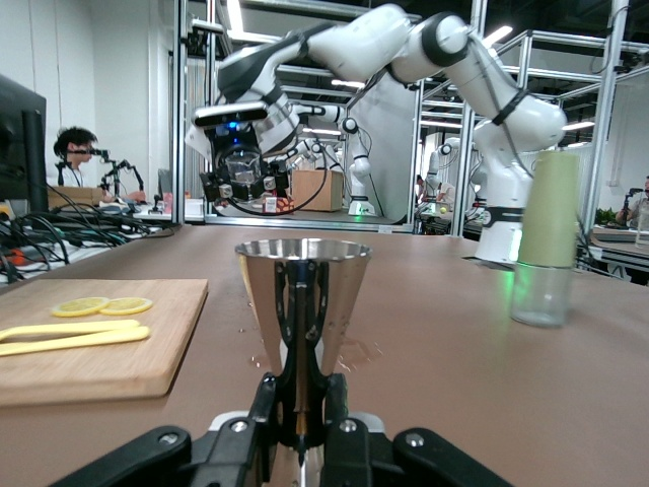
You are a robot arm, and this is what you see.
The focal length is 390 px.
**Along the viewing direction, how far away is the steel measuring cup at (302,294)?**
4.8 in.

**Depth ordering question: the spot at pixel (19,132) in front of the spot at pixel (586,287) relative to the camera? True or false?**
false

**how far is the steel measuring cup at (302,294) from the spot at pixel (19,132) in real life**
Around 48.3 in.

